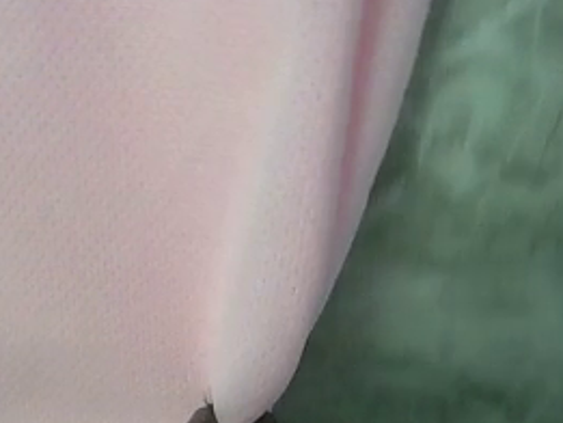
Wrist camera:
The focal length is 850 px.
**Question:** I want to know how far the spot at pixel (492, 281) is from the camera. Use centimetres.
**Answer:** 13.2

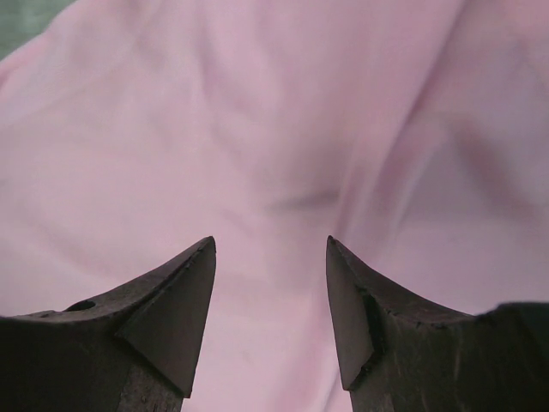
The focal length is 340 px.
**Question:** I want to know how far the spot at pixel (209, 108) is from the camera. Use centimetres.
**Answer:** 18.1

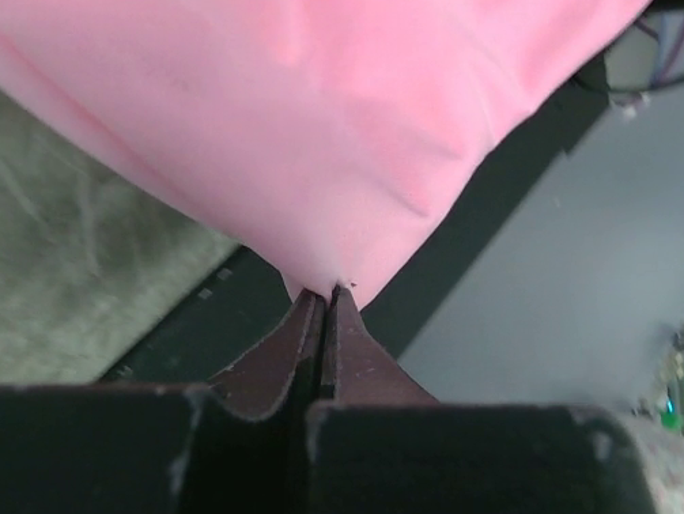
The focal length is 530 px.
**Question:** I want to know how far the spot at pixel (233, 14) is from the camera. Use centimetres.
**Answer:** 14.5

